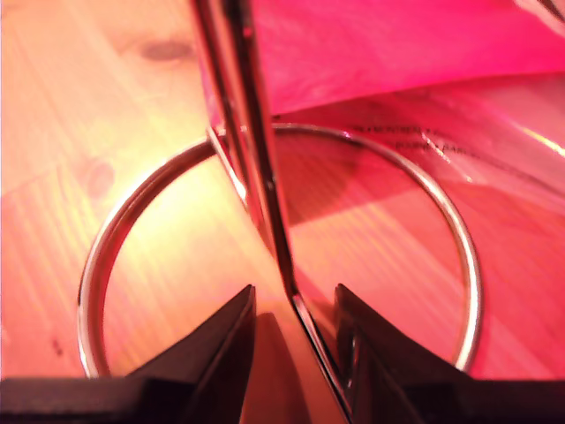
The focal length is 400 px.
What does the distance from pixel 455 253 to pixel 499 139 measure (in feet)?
0.175

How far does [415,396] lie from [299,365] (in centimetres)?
6.2

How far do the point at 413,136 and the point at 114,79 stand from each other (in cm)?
14.9

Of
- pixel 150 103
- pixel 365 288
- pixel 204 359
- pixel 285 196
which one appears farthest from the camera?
pixel 150 103

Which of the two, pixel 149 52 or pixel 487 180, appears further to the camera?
pixel 149 52

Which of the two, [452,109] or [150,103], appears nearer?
[452,109]

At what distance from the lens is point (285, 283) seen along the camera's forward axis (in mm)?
138

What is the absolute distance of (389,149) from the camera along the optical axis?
164 millimetres

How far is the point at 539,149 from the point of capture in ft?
0.510

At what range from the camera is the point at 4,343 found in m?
0.138

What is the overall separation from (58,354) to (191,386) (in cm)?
8.7

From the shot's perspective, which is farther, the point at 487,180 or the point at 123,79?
the point at 123,79

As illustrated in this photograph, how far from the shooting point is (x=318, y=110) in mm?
180

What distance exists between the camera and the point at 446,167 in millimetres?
157

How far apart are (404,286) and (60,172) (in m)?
0.150

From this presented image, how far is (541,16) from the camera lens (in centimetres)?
18.6

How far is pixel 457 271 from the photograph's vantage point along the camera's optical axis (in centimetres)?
13.7

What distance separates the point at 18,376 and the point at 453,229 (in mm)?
157

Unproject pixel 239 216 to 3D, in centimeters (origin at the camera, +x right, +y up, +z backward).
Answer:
(-1.9, -0.1, -15.6)

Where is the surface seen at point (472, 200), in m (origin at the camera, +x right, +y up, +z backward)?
(0.069, 0.005, -0.149)

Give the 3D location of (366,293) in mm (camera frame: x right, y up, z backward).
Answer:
(27, -27, -136)

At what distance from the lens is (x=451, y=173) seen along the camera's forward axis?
0.510 ft

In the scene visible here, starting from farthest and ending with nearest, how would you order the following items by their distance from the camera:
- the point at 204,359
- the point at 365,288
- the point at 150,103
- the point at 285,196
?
the point at 150,103
the point at 285,196
the point at 365,288
the point at 204,359
